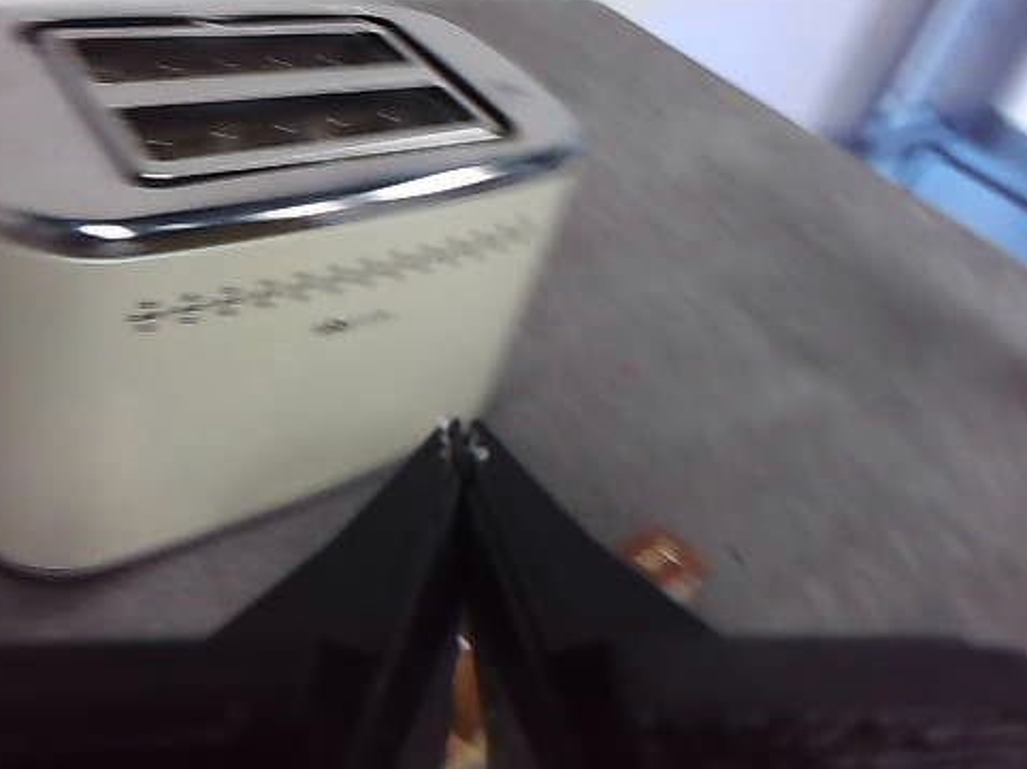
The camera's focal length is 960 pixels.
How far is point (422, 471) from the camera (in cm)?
11.3
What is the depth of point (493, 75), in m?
0.435
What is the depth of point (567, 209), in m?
0.716
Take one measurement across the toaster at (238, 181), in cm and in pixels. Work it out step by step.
True span ≈ 21.4 cm
Endpoints: (223, 4), (267, 507)
Span in pixels = √((267 − 223)² + (507 − 4)²) = 505 px
